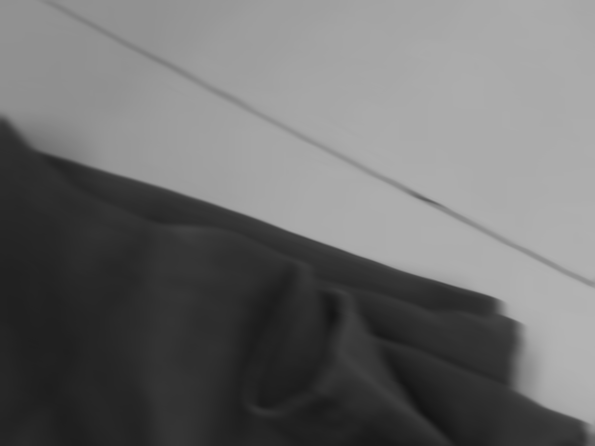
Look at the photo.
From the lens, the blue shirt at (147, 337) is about 229 mm away.
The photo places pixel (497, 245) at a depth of 299 mm.
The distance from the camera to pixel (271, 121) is 310 mm.
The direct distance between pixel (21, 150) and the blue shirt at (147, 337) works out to 84 mm.
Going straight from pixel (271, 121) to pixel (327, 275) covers 86 mm.
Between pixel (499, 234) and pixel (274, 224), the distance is 107 mm.
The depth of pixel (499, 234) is 303 mm.
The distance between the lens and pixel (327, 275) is 267 mm.
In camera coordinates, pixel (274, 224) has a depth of 279 mm.
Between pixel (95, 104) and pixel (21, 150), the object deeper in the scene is pixel (95, 104).
